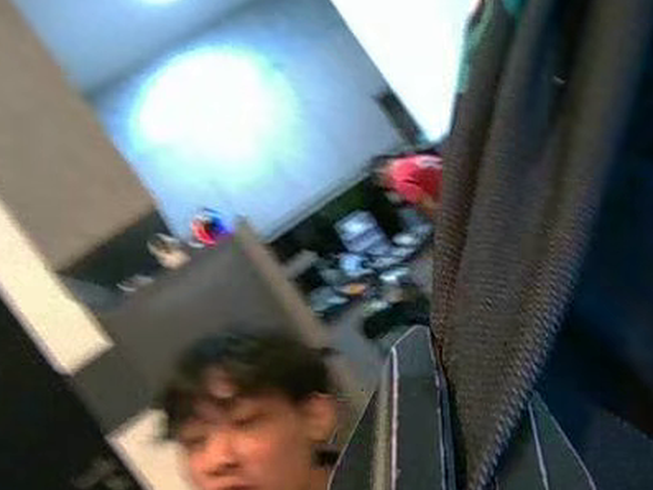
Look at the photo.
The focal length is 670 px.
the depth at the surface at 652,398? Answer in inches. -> 4.1
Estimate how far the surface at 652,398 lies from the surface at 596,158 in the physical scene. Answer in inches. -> 1.7
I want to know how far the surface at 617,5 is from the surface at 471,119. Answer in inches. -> 1.2
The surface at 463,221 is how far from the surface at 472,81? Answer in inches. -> 1.0
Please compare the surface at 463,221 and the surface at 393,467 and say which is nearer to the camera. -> surface at 393,467
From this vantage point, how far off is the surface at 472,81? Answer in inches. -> 4.3
